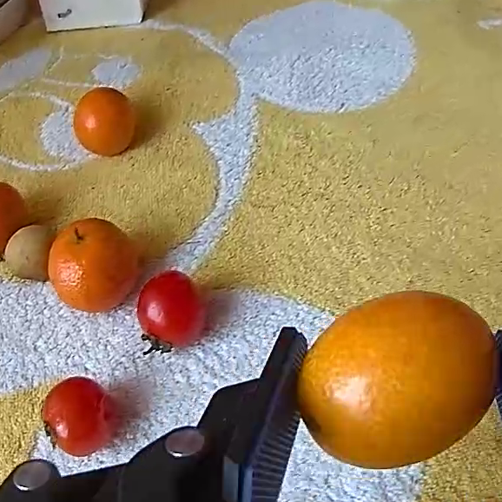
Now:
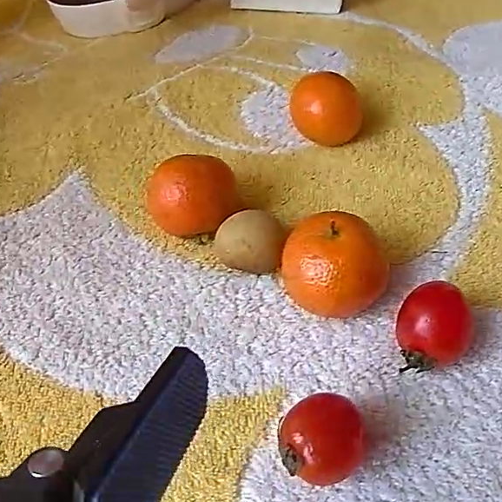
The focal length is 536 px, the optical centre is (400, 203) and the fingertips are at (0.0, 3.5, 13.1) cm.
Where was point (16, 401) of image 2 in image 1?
out of view
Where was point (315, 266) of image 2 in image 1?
[66, 269]
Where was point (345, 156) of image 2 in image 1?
[123, 163]
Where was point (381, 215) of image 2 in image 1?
[146, 214]
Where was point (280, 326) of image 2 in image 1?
[58, 325]
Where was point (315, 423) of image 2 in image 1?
[66, 404]
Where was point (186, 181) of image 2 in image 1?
out of view
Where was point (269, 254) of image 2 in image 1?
[43, 263]
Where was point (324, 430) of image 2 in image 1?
[73, 410]
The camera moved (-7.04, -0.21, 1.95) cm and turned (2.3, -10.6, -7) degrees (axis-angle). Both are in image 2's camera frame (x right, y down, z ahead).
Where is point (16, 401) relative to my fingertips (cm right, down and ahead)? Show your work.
Match in image 1: out of view, so can't triangulate
Depth: about 15.3 cm
Right of the camera: about -14.4 cm
Down from the camera: about 7.5 cm
Offset = (right, down, depth) - fingertips = (-14.4, 7.5, 15.3) - (0.0, 3.5, 13.1) = (-14.4, 4.0, 2.2) cm
Between the fingers? no
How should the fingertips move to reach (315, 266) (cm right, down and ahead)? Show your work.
Match in image 1: (66, 269)
Lens distortion: too large to triangulate
Depth: about 18.3 cm
Right of the camera = (x - centre x) * depth / focal length = (315 - 400) * 18.3 / 536 = -2.9 cm
Down from the camera = (y - centre y) * depth / focal length = (266 - 203) * 18.3 / 536 = 2.2 cm
Offset = (right, down, depth) - fingertips = (-2.9, 2.2, 18.3) - (0.0, 3.5, 13.1) = (-2.9, -1.3, 5.2) cm
Between the fingers? no
